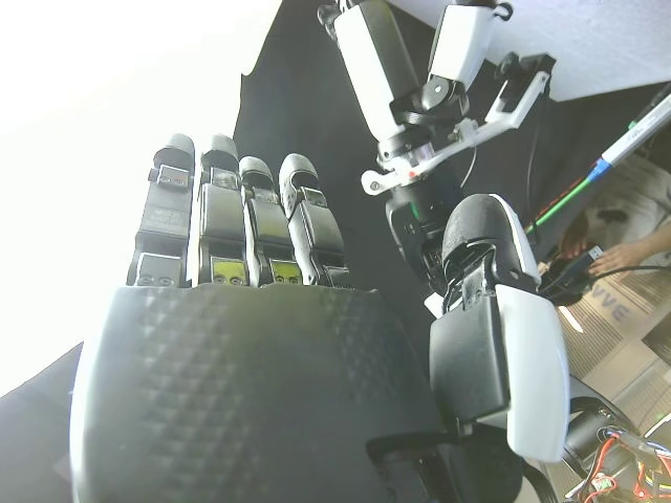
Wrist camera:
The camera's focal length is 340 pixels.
(1) What depth would a depth sensor at the camera report for pixel (649, 60) (inches)? Round it.
Solution: 15 inches
(2) I'd like the distance from the camera to pixel (643, 74). (in inches) Round it.
Solution: 16 inches
(3) Can you measure pixel (643, 74) to pixel (649, 60) (inches)? Round it.
Solution: 2 inches
(4) What's the 3D distance pixel (587, 35) to pixel (618, 23) (inches)? Round it.
Solution: 2 inches
(5) Camera-to-pixel (609, 64) range (inches)? Round it.
Solution: 17 inches
(6) What distance separates pixel (587, 35) from the camera (inches)? Round it.
Solution: 15 inches
(7) Camera distance of pixel (618, 23) (inches)? Round it.
Solution: 13 inches
